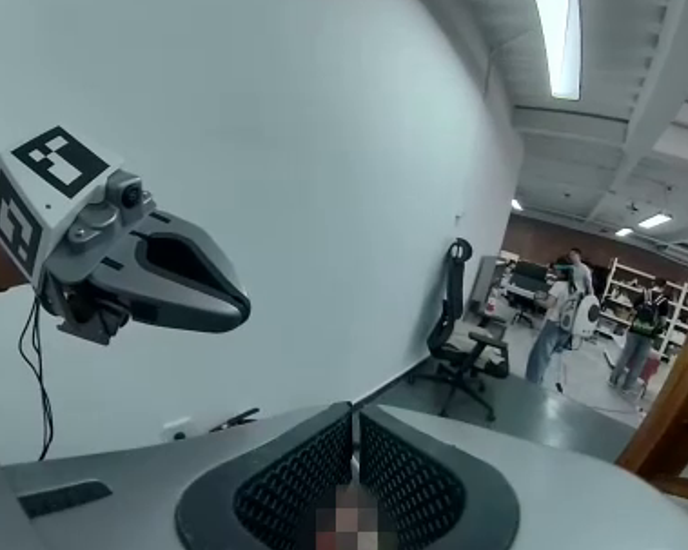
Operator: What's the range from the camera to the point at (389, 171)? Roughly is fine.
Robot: Around 111 centimetres
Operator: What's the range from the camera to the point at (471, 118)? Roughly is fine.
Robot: Around 153 centimetres
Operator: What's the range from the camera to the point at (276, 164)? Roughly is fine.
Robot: Around 75 centimetres
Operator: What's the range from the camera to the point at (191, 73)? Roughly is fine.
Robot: Around 50 centimetres
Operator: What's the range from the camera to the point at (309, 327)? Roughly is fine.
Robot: Around 106 centimetres
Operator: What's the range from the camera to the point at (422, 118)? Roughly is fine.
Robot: Around 116 centimetres
